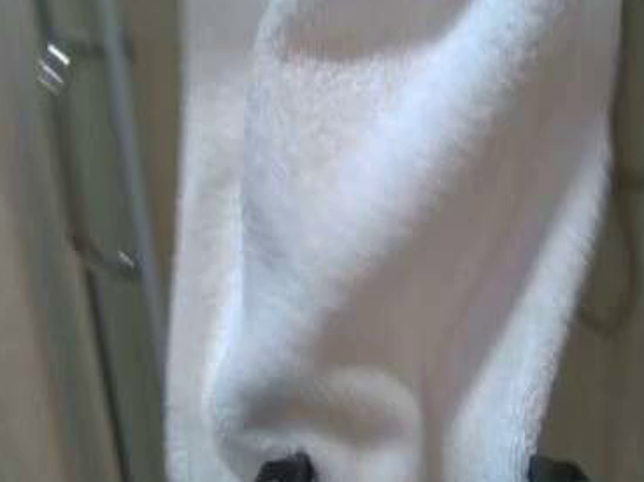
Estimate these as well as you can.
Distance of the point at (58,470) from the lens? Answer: 0.330 meters.
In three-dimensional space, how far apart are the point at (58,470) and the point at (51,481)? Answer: 0.008 meters.
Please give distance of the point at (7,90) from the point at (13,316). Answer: 0.086 meters.
